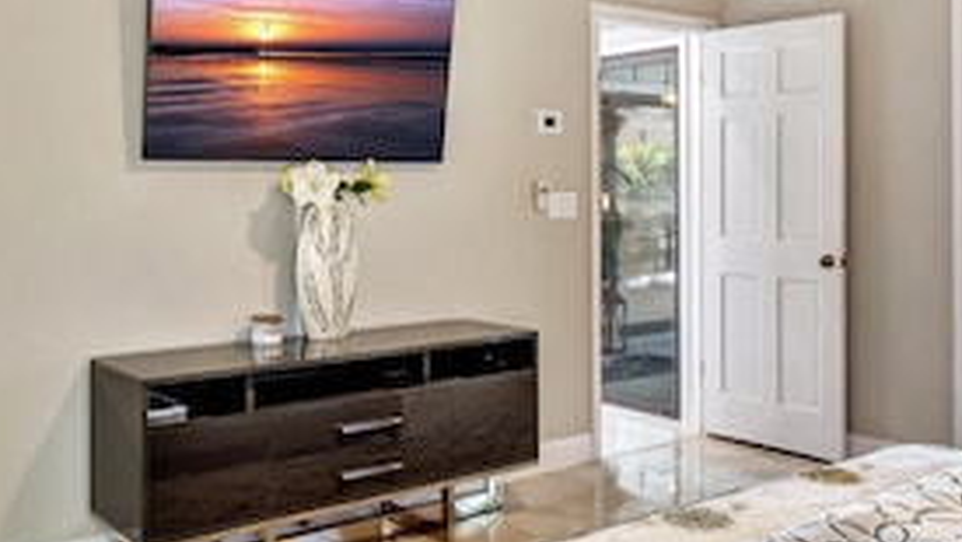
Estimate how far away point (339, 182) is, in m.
3.904
